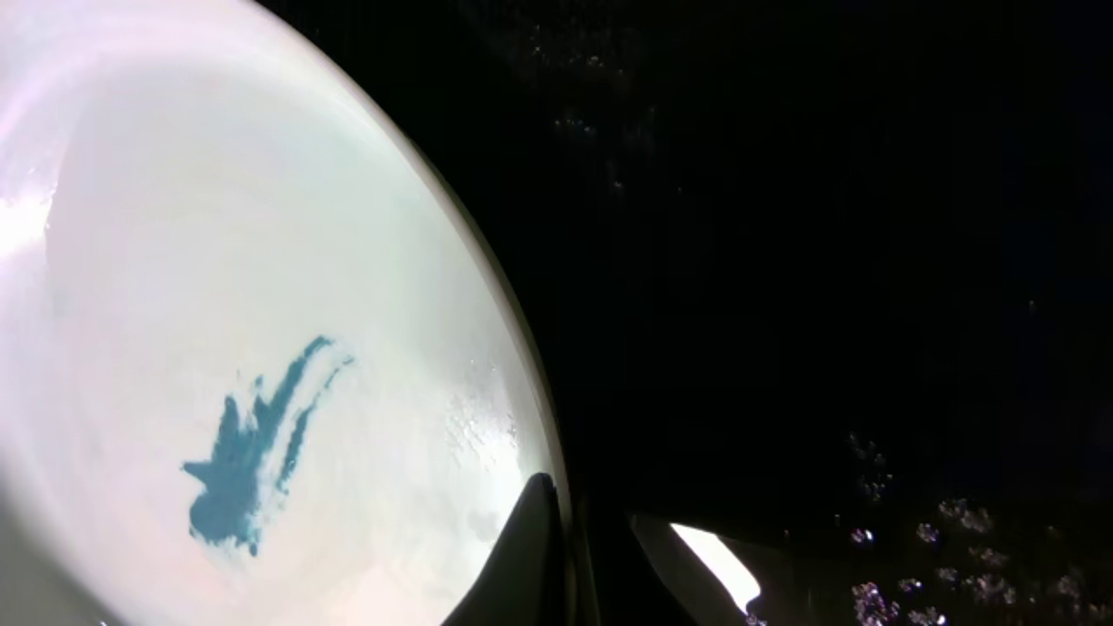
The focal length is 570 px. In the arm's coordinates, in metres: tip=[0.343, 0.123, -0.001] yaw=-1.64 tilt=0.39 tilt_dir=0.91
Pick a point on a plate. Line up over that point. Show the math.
Plate: pixel (228, 298)
Where the gripper would land: (565, 493)
Offset right in the image ≈ -0.071 m
Offset up in the image ≈ 0.031 m
Image right, in the arm's axes = (cos(yaw), sin(yaw)) = (cos(-1.64), sin(-1.64)) = (-0.069, -0.998)
Image up, in the arm's axes = (-sin(yaw), cos(yaw)) = (0.998, -0.069)
Move = offset right × image right + offset up × image up = -0.071 × (-0.069, -0.998) + 0.031 × (0.998, -0.069) = (0.036, 0.069) m
Target = tip + move = (0.343, 0.123) + (0.036, 0.069) = (0.379, 0.192) m
Length of the move = √(0.036² + 0.069²) = 0.078 m
Lined up already (within 0.02 m)? 0.078 ≥ 0.02, so no
